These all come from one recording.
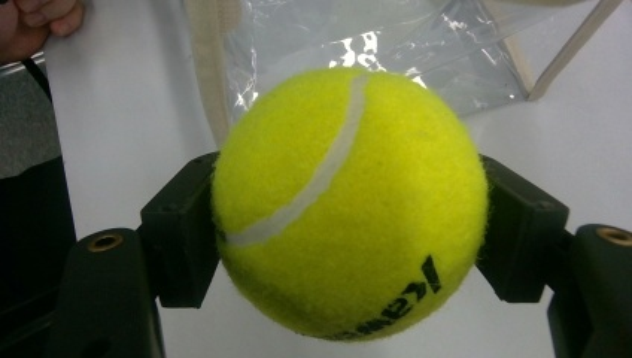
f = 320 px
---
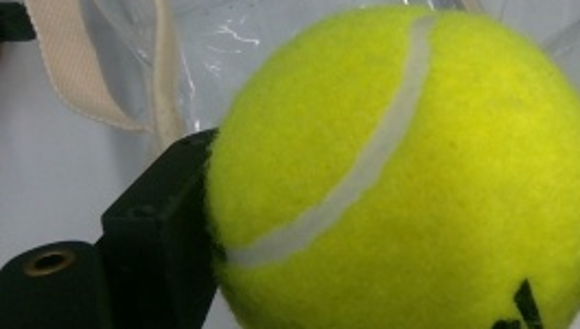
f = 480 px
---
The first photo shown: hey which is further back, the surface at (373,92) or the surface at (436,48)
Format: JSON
{"result": "surface at (436,48)"}
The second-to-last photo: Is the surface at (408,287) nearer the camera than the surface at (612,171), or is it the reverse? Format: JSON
{"result": "surface at (408,287)"}
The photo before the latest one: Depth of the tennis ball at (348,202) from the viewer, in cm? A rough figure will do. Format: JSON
{"result_cm": 6}
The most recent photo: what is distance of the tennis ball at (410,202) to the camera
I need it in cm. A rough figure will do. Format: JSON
{"result_cm": 6}
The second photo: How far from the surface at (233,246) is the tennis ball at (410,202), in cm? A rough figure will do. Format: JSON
{"result_cm": 3}
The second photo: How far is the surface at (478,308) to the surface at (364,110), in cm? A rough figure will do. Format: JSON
{"result_cm": 3}
